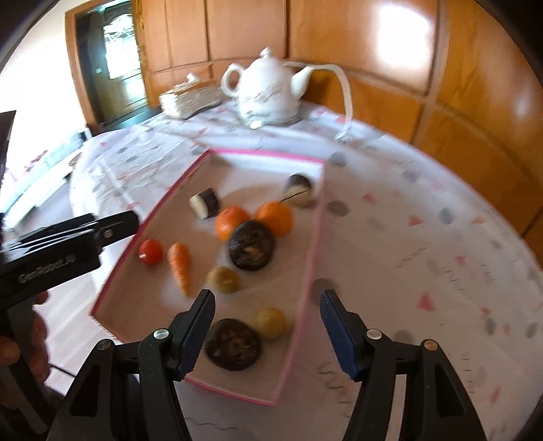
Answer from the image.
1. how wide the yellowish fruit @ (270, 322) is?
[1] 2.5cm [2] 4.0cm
[1] 2.5cm
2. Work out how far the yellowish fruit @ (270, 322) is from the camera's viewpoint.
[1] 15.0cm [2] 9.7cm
[1] 15.0cm
